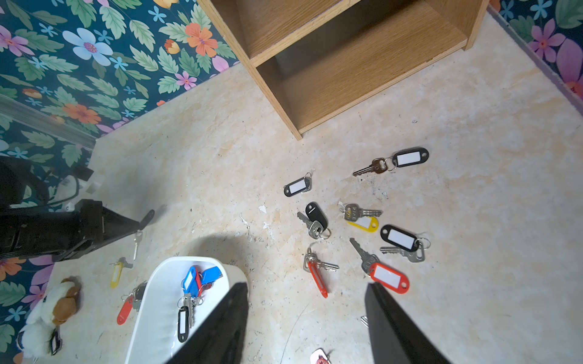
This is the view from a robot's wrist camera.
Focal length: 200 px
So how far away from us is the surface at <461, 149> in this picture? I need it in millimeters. 285 mm
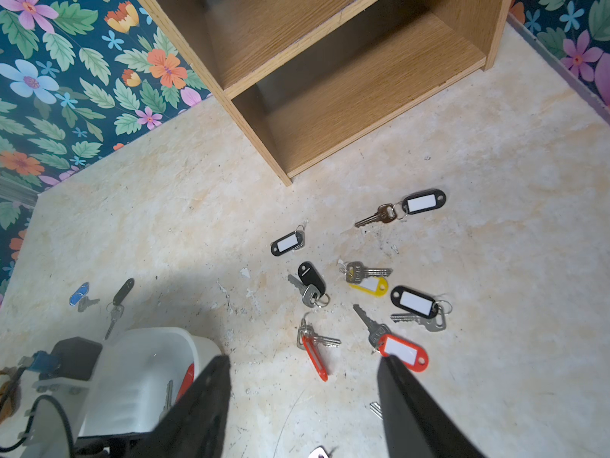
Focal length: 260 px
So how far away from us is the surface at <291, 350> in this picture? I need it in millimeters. 310 mm
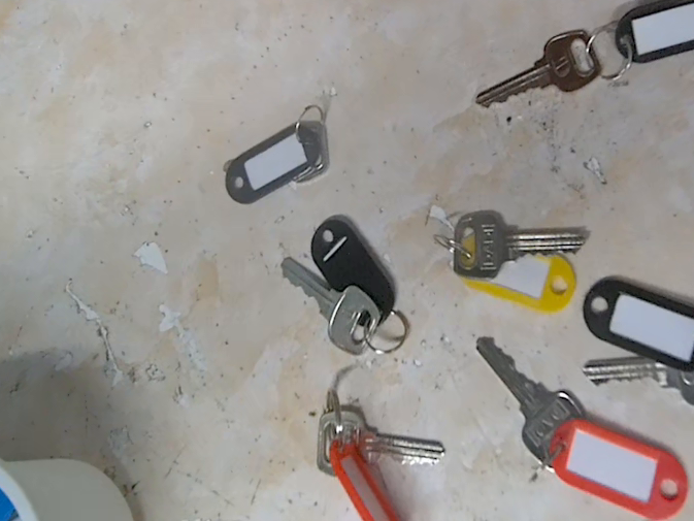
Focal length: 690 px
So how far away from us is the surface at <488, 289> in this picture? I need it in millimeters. 279 mm
